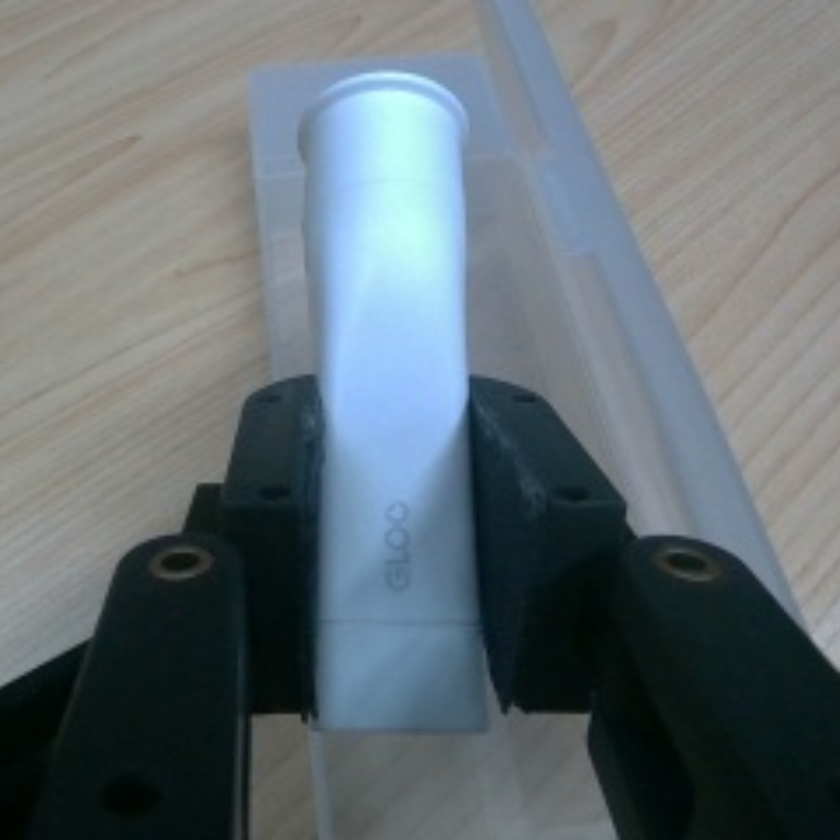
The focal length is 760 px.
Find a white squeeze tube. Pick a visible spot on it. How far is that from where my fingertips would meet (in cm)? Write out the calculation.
Where the fingertips would meet: at (387, 464), depth ≈ 11.2 cm
White squeeze tube: at (383, 397), depth ≈ 10.1 cm
Ahead = object depth - fingertip depth = 10.1 - 11.2 = -1.1 cm
Right of the fingertips ≈ -0.2 cm
Down from the fingertips ≈ -1.0 cm
Straight-line distance = sqrt(ahead^2 + right^2 + down^2) = sqrt((-1.1)^2 + (-0.2)^2 + (-1.0)^2) = 1.5 cm
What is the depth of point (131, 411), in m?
0.188
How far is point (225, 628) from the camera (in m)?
0.064
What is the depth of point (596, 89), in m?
0.253
